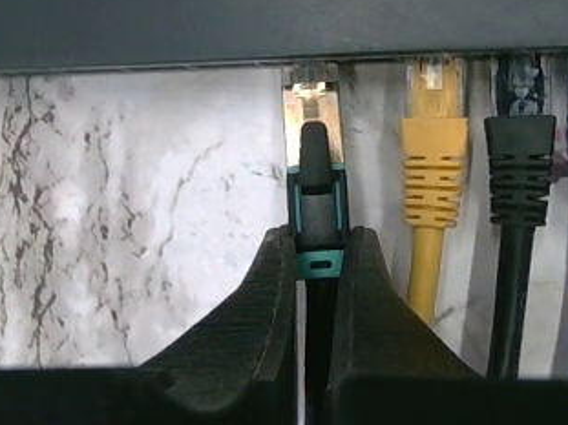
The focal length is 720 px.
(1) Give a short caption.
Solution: Gripper holding a network cable connector
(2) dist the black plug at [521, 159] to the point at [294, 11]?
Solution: ~5.2 centimetres
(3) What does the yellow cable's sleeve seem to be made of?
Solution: It seems to be made of flexible plastic or rubber.
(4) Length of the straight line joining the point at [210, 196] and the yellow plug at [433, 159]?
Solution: ~5.3 centimetres
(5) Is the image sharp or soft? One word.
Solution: Soft
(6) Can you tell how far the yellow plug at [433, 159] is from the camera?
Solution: ~14.0 centimetres
